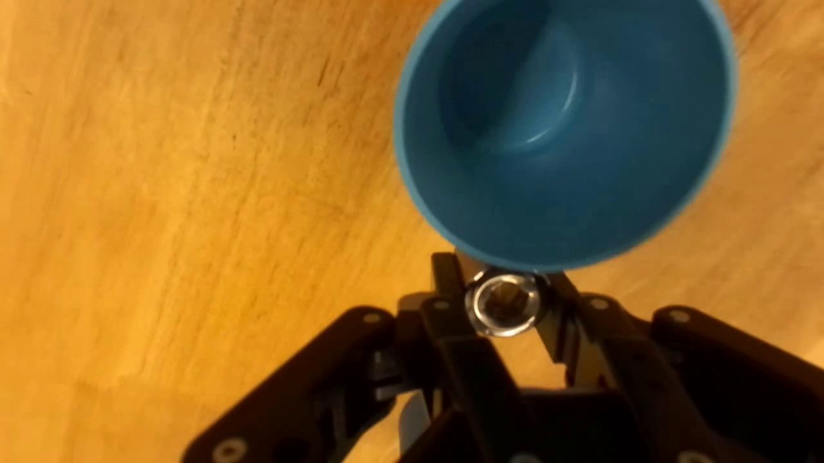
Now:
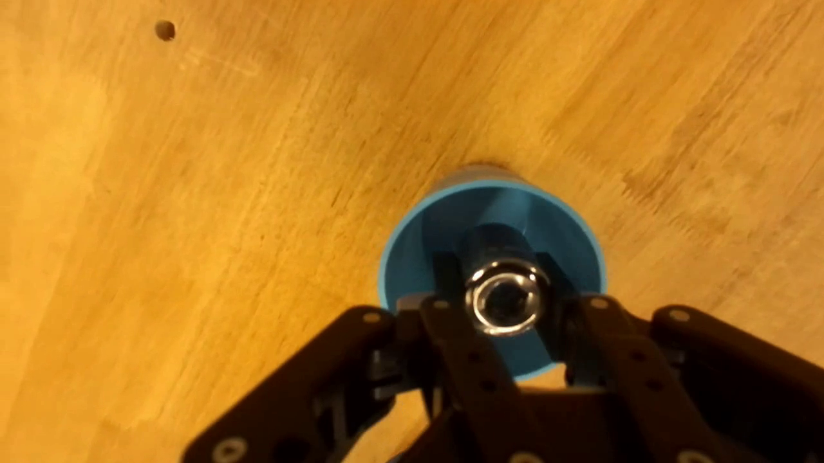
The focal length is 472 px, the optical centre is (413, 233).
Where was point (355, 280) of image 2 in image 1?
[356, 182]
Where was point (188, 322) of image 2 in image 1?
[158, 255]
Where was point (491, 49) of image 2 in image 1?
out of view
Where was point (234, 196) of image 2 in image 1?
[190, 83]
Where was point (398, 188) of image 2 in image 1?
[403, 51]
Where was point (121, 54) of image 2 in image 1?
out of view
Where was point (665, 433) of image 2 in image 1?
on the gripper
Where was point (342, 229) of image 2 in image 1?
[335, 116]
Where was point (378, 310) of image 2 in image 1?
on the gripper
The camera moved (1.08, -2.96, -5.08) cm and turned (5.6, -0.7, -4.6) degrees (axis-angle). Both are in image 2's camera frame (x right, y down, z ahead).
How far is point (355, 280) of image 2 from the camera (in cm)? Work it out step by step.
In image 1: (356, 182)
Lens distortion: small
Corrected for the turn = (356, 182) rotated by (-5.6, 0.7, 4.6) degrees = (365, 224)
Parallax in y = 224 − 280 = -56 px
Pixels from centre = 224 − 233 = -9 px
Depth = (focal length × move down − pixels from centre × move ahead) ÷ parallax = (472 × (-2.96) − (-9) × (-5.08)) ÷ (-56) = (-1397.12 − 45.72) ÷ (-56) = -1442.84 ÷ (-56) = 25.8 cm
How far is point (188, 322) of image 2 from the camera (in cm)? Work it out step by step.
In image 1: (158, 255)
Lens distortion: small
Corrected for the turn = (158, 255) rotated by (-5.6, 0.7, 4.6) degrees = (161, 281)
Parallax in y = 281 − 322 = -41 px
Pixels from centre = 281 − 233 = 48 px
Depth = (focal length × move down − pixels from centre × move ahead) ÷ parallax = (472 × (-2.96) − 48 × (-5.08)) ÷ (-41) = (-1397.12 − (-243.84)) ÷ (-41) = -1153.28 ÷ (-41) = 28.1 cm
